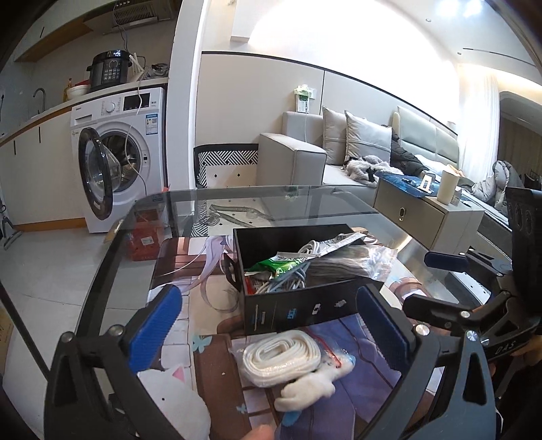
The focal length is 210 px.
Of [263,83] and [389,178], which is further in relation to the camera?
[263,83]

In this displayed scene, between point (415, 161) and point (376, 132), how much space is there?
463 mm

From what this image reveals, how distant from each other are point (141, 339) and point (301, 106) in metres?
1.77

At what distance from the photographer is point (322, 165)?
1.02 meters

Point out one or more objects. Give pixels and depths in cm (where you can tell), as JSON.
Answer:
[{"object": "white cat plush", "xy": [172, 402]}, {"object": "small white plush keychain", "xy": [305, 391], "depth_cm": 12.9}, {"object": "bagged white rope coil", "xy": [283, 355]}, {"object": "low cabinet", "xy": [430, 216], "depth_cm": 65.3}, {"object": "washing machine", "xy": [115, 159], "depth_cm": 73.8}, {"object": "grey sofa", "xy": [305, 159], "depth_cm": 97.3}]

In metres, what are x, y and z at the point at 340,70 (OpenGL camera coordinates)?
(0.650, 1.415, -1.441)

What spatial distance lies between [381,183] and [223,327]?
0.97 metres

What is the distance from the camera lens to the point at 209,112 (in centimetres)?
139.2

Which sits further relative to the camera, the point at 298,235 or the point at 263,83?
the point at 263,83

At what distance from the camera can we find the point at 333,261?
234 mm

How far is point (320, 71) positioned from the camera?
1406 mm

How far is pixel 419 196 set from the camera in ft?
2.23

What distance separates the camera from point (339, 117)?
138.2 cm

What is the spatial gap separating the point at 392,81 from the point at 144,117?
2.35 meters

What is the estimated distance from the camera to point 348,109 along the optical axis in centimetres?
162.6

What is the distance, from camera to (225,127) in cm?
148.5

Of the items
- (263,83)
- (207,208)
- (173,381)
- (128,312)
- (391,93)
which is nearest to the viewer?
(173,381)

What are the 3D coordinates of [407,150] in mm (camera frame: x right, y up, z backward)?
(1484, 809, -1782)
